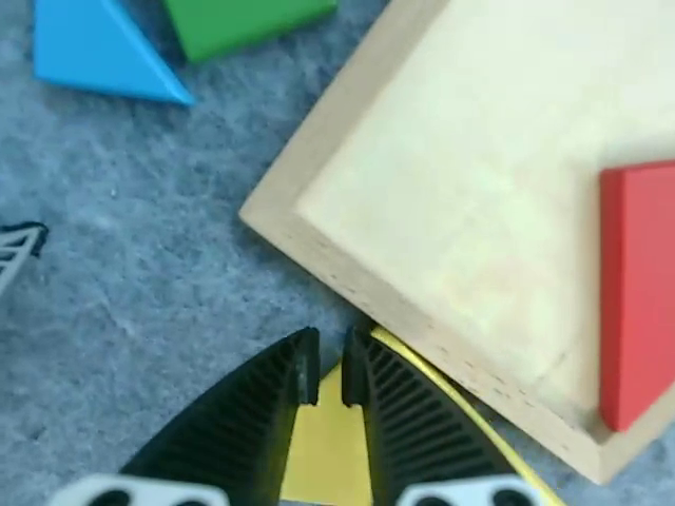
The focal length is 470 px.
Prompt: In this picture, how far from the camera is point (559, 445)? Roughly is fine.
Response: Depth: 12 cm.

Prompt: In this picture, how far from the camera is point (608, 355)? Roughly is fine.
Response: Depth: 12 cm.

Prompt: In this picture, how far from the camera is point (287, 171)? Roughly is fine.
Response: Depth: 11 cm.

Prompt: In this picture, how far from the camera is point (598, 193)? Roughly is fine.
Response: Depth: 11 cm.

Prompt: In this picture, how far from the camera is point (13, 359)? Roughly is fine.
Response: Depth: 13 cm.

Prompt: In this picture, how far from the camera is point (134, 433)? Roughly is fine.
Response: Depth: 13 cm.

